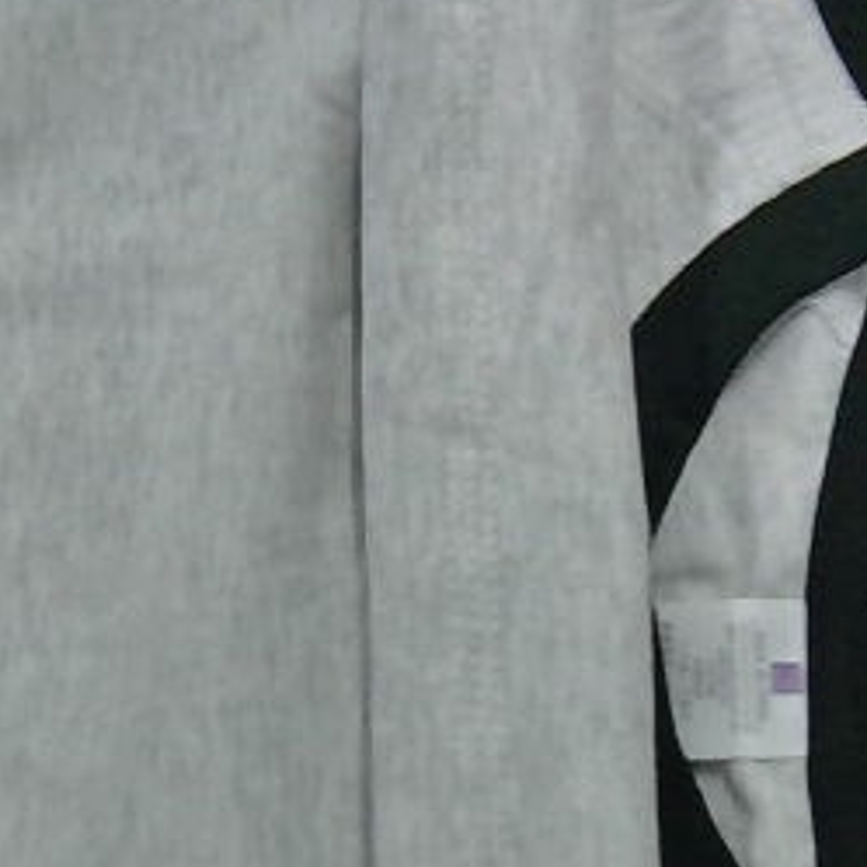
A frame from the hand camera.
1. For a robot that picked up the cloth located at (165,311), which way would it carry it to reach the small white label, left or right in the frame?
right
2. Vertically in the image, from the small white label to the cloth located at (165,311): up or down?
up
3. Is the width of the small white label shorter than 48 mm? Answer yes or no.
yes
